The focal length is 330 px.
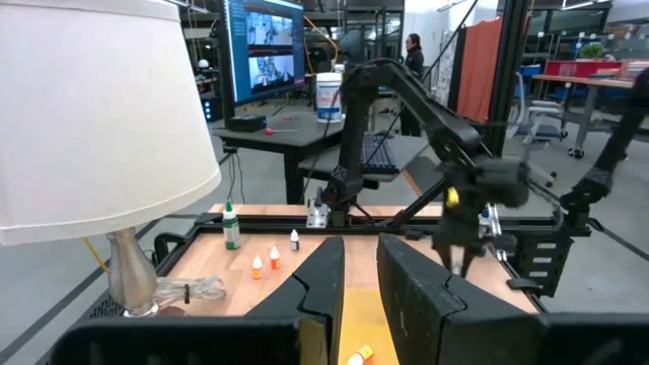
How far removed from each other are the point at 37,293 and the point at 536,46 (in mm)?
6180

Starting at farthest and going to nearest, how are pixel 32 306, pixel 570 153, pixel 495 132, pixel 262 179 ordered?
pixel 570 153 → pixel 262 179 → pixel 32 306 → pixel 495 132

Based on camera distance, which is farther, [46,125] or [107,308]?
[107,308]

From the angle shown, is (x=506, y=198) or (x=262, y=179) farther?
(x=262, y=179)

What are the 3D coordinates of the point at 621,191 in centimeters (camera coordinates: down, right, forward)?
(4.8, 279.5, 308.9)

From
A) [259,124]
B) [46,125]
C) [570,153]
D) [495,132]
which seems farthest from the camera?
[570,153]

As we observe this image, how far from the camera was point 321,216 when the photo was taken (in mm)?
856

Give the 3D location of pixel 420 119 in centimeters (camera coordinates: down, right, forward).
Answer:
(-12.0, 16.7, 58.8)

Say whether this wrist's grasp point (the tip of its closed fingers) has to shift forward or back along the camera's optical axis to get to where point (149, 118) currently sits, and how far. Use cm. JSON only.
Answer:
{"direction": "forward", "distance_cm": 20.6}

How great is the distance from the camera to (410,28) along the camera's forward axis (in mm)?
4428

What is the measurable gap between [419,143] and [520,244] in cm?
68.5

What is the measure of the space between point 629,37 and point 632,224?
10.321 feet

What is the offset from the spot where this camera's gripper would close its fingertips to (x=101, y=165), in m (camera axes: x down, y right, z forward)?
(-0.037, -0.213, 0.183)

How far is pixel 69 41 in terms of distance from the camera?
268mm

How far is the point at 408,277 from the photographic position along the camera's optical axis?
0.246ft

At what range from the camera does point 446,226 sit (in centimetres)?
56.7

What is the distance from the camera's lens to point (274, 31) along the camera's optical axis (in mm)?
1366

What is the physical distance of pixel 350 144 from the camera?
750 mm

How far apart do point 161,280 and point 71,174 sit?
0.34 m

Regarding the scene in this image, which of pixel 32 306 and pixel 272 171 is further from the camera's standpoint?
pixel 272 171

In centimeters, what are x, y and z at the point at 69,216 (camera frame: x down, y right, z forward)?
(2.7, -22.9, 28.8)

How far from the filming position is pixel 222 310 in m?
0.59

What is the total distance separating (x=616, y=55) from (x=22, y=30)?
224.16 inches

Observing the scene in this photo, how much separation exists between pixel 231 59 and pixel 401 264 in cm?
119.5

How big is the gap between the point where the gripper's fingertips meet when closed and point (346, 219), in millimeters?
749

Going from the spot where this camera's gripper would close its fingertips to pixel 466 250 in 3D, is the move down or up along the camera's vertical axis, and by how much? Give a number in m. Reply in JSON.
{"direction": "down", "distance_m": 0.093}

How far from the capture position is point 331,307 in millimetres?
63
